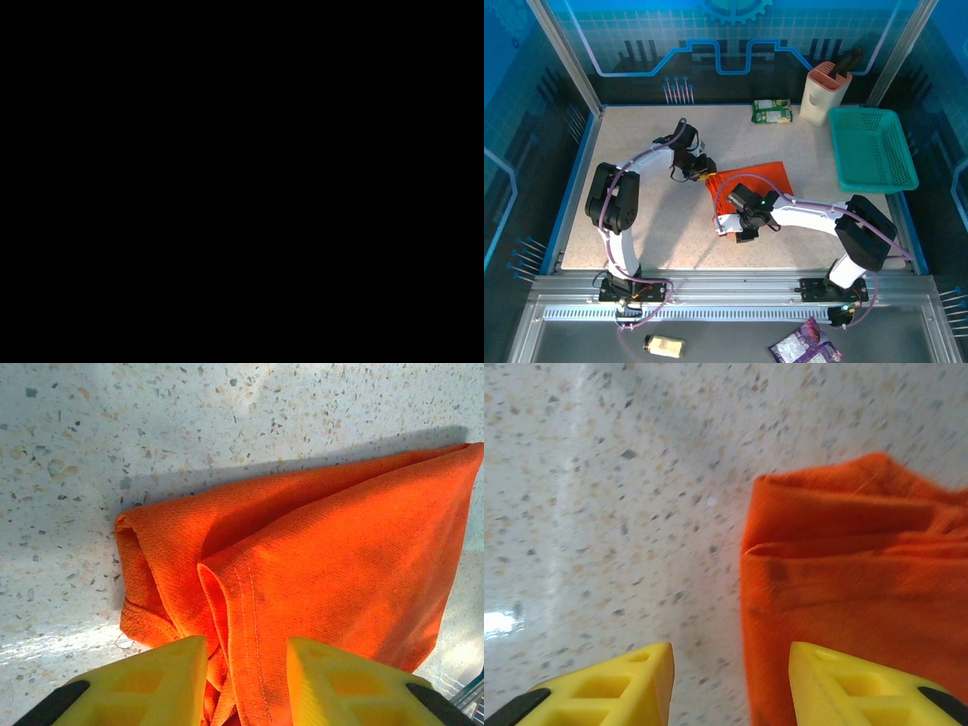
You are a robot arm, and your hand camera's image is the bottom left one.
Question: What's the depth to the t-shirt @ column 340, row 553, in cm? Round it. Return JSON.
Answer: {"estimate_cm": 16}

Question: Estimate the distance between the camera and the point at column 457, row 617. Answer in cm. Round it. Return JSON.
Answer: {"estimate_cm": 39}

Question: Could you estimate how far the point at column 263, row 472 is from the camera, in cm? Round it. Return JSON.
Answer: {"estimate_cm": 15}

Question: Tell me how far into the scene the point at column 425, row 475 sits, measured from the camera. Answer in cm. Round it. Return JSON.
Answer: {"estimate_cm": 19}

Question: How much distance separates the camera from the point at column 257, row 685, in cm? Round it. Return JSON.
Answer: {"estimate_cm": 14}

Question: Along the viewing direction, how far away is the point at column 146, row 477, in cm? Round it. Return JSON.
Answer: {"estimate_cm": 12}

Question: Estimate the distance between the camera and the point at column 26, row 384. Answer in cm. Round it. Return JSON.
Answer: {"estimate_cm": 9}

